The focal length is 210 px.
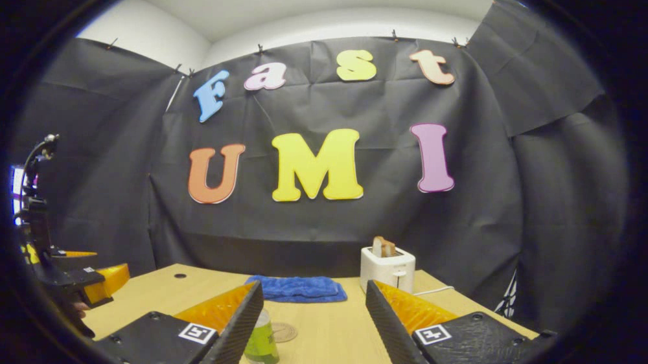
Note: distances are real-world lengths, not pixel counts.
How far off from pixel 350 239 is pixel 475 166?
601 millimetres

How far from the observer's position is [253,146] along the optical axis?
2.971 feet

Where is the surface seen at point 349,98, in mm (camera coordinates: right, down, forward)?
(118, -433, 882)

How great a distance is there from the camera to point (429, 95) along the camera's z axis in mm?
787

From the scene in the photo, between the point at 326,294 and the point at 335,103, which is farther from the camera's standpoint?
the point at 335,103

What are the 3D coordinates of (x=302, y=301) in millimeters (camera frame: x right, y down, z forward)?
(-61, 405, 528)

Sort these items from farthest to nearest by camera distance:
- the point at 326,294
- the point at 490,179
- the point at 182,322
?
1. the point at 490,179
2. the point at 326,294
3. the point at 182,322

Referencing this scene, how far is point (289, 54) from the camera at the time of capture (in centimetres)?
103.6

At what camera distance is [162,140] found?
101.5 centimetres

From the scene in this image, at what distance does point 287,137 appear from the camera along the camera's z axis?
87.7 cm

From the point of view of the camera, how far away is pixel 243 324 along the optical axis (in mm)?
85

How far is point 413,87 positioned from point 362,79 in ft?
0.813

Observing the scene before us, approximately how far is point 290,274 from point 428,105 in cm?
99.8

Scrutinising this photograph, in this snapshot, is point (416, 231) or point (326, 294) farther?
point (416, 231)

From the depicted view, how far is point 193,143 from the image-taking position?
3.204ft

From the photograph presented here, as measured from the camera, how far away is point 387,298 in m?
0.107

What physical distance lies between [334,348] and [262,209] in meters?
0.647

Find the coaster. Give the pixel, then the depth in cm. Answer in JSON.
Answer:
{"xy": [284, 331], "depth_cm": 35.8}
